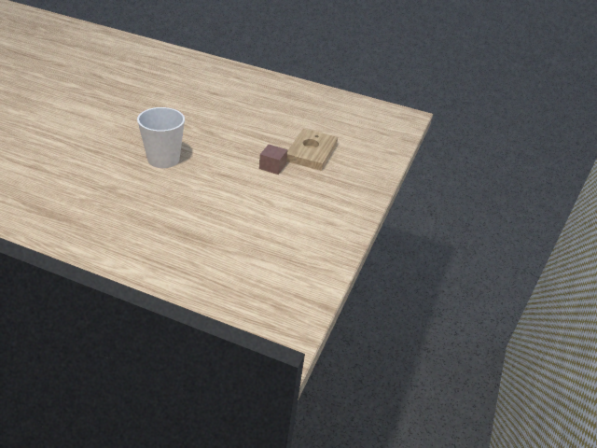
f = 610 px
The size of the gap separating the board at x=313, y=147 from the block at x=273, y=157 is 0.8 centimetres.
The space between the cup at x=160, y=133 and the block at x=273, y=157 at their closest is 13.6 centimetres.
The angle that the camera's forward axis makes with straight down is 51 deg.
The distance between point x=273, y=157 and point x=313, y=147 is 12.0 centimetres.
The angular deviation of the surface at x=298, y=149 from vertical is 89 deg.
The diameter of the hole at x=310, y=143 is 3.1 centimetres.
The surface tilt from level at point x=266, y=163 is 90 deg.
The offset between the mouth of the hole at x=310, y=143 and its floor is 1.5 centimetres.
